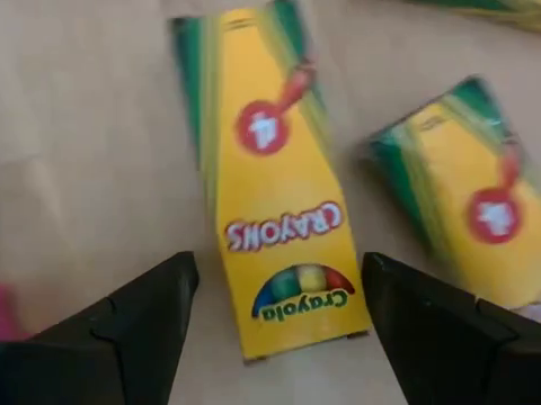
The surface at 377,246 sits 4.0 inches from the camera.
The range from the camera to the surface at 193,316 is 3.8 inches.
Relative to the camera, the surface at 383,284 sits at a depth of 3.7 inches.
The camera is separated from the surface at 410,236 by 4.0 inches.
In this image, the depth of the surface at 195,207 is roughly 3.8 inches.
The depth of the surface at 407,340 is 3.3 inches.
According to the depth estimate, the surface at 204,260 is 3.8 inches from the camera.
